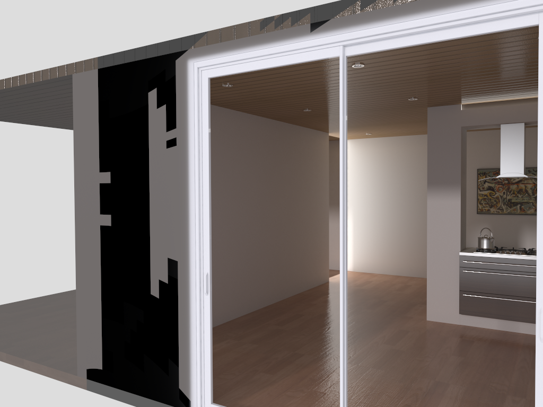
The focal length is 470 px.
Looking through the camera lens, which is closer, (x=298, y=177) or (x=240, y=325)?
(x=240, y=325)

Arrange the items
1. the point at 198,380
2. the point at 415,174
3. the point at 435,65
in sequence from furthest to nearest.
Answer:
the point at 415,174 → the point at 435,65 → the point at 198,380

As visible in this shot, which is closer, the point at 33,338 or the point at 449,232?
the point at 33,338

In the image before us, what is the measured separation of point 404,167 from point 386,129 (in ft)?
4.14

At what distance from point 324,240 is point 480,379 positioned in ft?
14.6

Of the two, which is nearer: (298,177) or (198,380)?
(198,380)

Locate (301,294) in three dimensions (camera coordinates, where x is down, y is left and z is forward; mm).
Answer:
(1457, -477, 7490)

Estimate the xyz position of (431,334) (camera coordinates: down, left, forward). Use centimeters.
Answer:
(151, -184, 541)

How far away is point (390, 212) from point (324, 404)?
6.02 m

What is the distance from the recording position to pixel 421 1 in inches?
101

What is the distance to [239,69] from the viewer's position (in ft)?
10.7

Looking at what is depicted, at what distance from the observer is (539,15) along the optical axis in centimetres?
233

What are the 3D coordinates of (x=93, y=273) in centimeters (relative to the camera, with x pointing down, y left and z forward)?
(60, 154, 408)

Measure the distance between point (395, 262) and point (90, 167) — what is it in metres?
6.63

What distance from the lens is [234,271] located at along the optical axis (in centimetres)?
608

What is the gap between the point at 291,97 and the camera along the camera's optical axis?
5.26 metres

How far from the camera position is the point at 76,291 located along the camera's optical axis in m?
4.21

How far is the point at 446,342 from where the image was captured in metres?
5.11

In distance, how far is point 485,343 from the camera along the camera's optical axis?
5.09m

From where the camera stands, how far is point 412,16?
8.53 feet

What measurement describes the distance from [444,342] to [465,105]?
2806mm

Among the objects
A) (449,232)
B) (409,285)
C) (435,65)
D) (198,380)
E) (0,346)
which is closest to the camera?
(198,380)

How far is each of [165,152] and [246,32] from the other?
3.57ft
